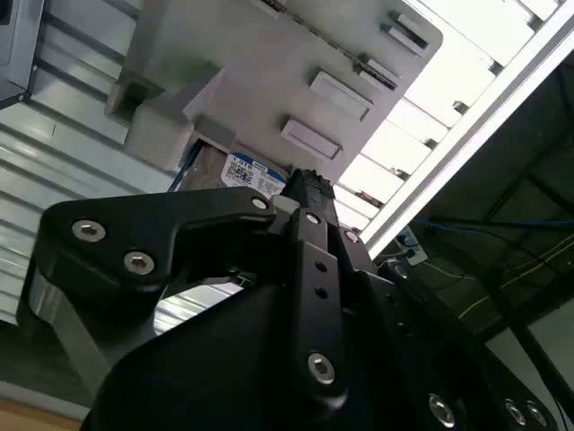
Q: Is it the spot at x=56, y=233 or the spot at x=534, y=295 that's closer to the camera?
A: the spot at x=56, y=233
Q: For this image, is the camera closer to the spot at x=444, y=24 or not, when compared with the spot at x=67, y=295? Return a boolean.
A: false
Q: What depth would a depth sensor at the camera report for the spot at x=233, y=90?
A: about 0.296 meters
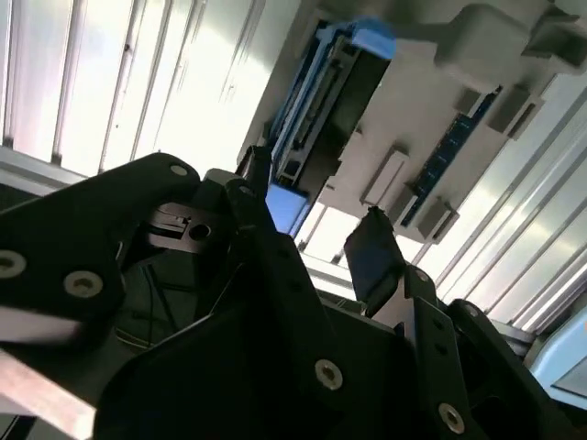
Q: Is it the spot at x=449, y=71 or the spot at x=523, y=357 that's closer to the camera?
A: the spot at x=449, y=71
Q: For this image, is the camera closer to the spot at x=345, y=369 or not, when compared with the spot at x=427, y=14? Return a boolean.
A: true
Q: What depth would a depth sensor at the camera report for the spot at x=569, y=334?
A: about 0.386 meters
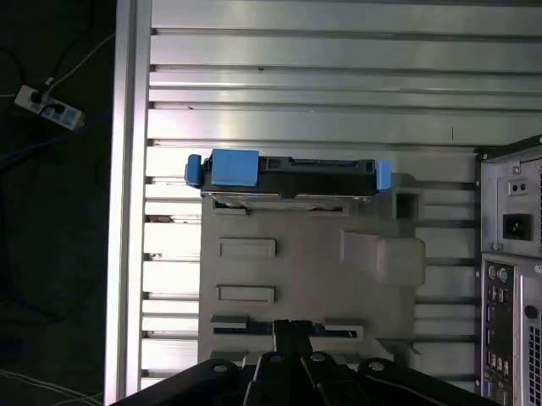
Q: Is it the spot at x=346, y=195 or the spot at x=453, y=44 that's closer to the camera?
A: the spot at x=346, y=195
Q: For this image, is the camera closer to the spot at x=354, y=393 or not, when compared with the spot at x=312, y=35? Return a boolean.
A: true
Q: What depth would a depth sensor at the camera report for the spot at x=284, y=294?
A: about 0.325 meters
